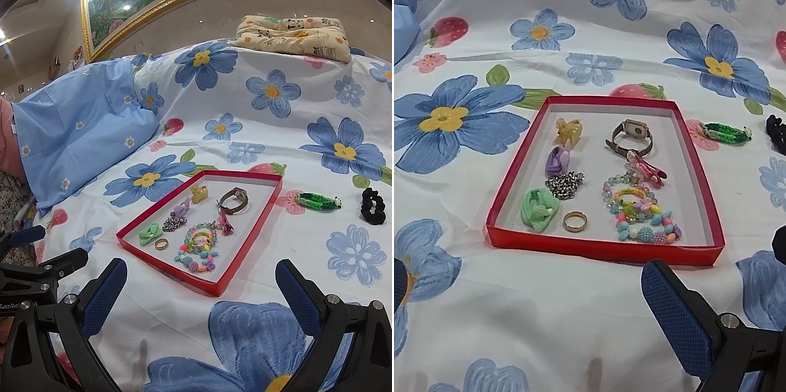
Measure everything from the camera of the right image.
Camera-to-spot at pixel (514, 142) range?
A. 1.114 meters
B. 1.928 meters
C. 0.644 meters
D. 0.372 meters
D. 0.372 meters
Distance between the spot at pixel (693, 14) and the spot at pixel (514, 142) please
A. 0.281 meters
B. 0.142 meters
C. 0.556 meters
C. 0.556 meters
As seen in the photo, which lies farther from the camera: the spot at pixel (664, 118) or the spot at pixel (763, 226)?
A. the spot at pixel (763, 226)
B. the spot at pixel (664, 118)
B. the spot at pixel (664, 118)
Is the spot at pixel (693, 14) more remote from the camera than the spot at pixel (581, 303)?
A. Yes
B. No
A. Yes
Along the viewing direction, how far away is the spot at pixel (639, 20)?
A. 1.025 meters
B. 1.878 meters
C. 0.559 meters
C. 0.559 meters
